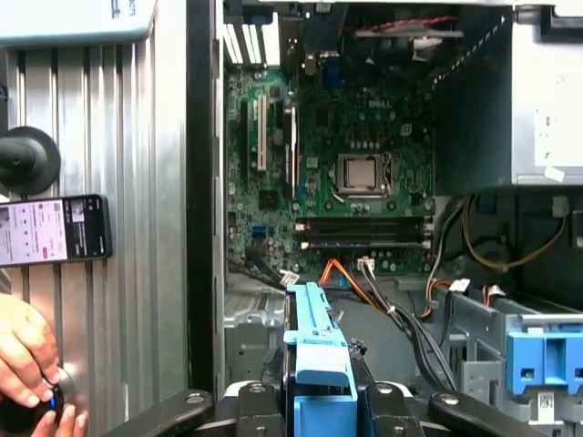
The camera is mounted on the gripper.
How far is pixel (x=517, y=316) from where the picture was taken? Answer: approx. 28.6cm
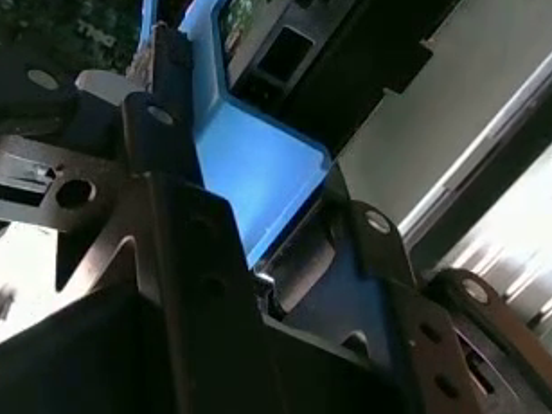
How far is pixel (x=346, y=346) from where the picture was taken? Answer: approx. 10.8cm
